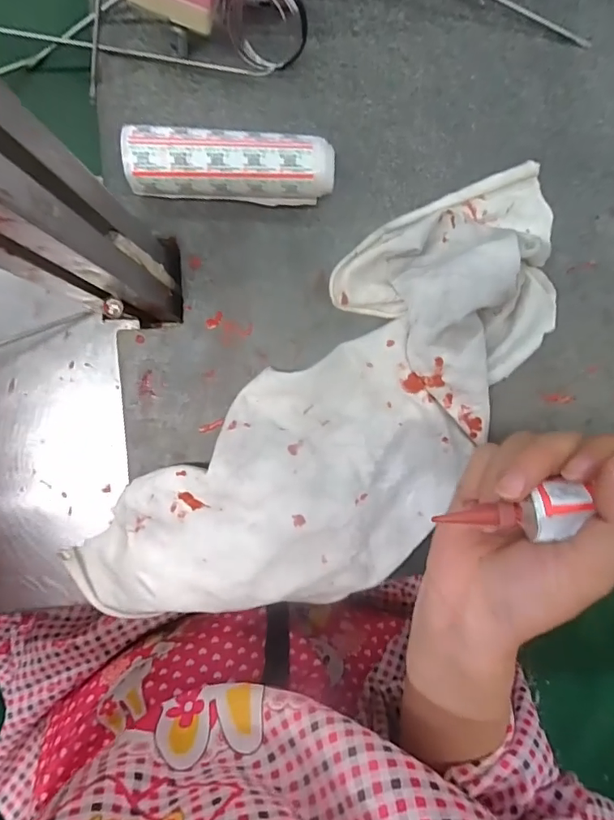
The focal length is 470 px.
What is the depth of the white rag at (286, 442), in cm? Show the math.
Opposite edges: (538, 163), (113, 615)
Physical span ≈ 37.1 cm
Apparent span = √((538 - 113)² + (615 - 163)²) = 620 px
Depth = focal length × physical span / apparent span = 470 × 37.1 / 620 = 28.1 cm
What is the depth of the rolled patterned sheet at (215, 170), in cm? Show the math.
Opposite edges: (121, 160), (334, 173)
Physical span ≈ 12.6 cm
Apparent span = √((334 - 121)² + (173 - 160)²) = 213 px
Depth = focal length × physical span / apparent span = 470 × 12.6 / 213 = 27.8 cm
